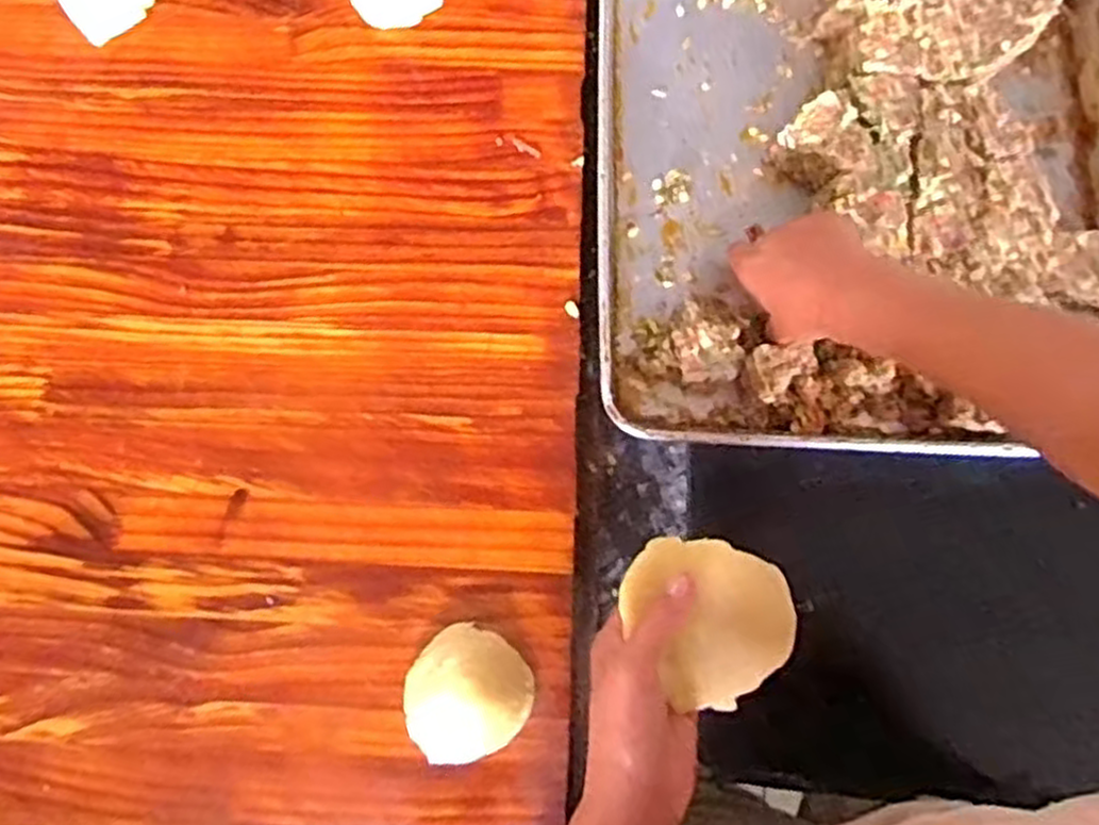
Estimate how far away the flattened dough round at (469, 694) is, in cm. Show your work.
Endpoints: (468, 622), (468, 765)
Real size ≈ 9.5 cm
Size in pixels = 765 - 622 = 143 px
Focal length ≈ 810 px
Depth = focal length * real size / size in pixels = 810 * 9.5 / 143 = 53.8 cm
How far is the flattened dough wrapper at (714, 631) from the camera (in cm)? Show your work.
Endpoints: (620, 621), (796, 621)
Real size ≈ 10.3 cm
Size in pixels = 796 - 620 = 176 px
Depth = focal length * real size / size in pixels = 810 * 10.3 / 176 = 47.4 cm
